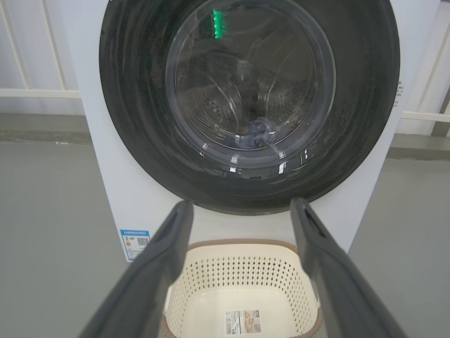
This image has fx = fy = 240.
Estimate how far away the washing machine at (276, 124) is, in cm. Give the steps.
Physical span ≈ 55.0 cm
Endpoints: (88, 124), (396, 124)
Span in pixels = 396 − 88 = 308 px
Distance from the camera = focal length × physical span / span in pixels = 240 × 55.0 / 308 = 42.9 cm
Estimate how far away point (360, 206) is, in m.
0.540
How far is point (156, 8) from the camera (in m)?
0.324
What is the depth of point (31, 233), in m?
0.677
